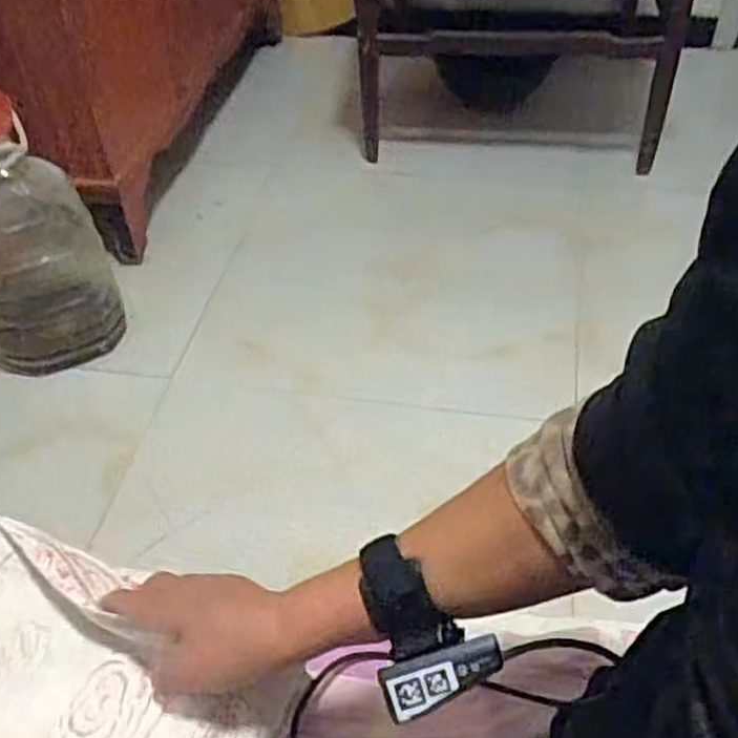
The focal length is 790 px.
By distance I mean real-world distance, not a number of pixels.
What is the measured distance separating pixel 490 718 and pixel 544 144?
1.836 m

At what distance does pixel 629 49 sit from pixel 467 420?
120.9cm

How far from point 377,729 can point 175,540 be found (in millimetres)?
825

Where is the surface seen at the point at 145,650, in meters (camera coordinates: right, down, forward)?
(-0.151, 0.190, 0.521)

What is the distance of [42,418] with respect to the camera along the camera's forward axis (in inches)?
60.98

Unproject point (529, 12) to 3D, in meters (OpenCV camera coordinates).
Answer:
(0.420, -0.933, 2.106)

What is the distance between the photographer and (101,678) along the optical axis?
511 millimetres

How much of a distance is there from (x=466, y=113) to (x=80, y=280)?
45.65 inches

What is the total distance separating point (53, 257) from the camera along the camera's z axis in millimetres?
1456

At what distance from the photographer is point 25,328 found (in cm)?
149.0

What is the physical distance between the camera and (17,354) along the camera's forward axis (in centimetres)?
153.9

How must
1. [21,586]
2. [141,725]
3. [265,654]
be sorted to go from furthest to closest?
[21,586] → [141,725] → [265,654]

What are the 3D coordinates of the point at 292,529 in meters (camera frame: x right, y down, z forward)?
(-0.133, 0.279, 1.346)

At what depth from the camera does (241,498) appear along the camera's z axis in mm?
1340

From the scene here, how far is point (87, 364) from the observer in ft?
5.107

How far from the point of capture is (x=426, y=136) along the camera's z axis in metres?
2.253

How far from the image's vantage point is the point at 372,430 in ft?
4.597

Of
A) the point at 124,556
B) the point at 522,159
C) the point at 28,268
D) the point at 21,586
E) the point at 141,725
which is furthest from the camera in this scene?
the point at 522,159

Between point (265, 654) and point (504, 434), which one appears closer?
point (265, 654)

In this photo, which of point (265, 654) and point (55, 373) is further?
point (55, 373)

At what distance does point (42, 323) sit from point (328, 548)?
69.7 cm

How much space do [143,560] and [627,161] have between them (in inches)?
69.59

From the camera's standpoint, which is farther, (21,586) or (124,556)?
(124,556)
